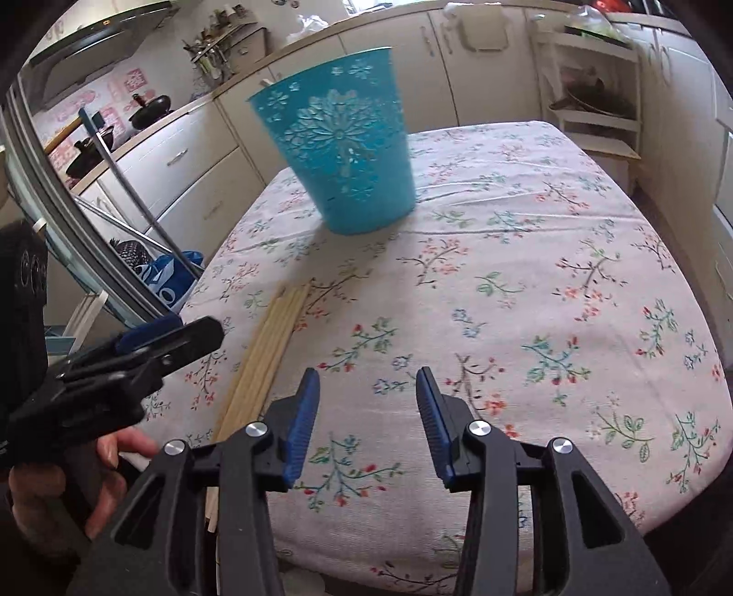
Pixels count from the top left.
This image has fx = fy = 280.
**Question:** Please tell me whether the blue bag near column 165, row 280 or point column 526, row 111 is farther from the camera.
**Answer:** Point column 526, row 111

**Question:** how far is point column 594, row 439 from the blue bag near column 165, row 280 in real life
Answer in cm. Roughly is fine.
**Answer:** 83 cm

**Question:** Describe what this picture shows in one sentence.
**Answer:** Two black grippers with blue-lined jaws are at a table in a kitchen, where a bundle of wooden sticks and a turquoise container sit on a floral tablecloth.

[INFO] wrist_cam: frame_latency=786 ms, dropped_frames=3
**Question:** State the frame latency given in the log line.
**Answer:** 786 ms

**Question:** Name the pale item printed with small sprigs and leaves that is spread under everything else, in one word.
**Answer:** Tablecloth

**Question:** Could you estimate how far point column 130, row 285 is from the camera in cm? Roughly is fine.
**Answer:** 45 cm

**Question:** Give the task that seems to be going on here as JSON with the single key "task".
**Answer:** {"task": "picking up the wooden sticks, perhaps to put them in the turquoise container"}

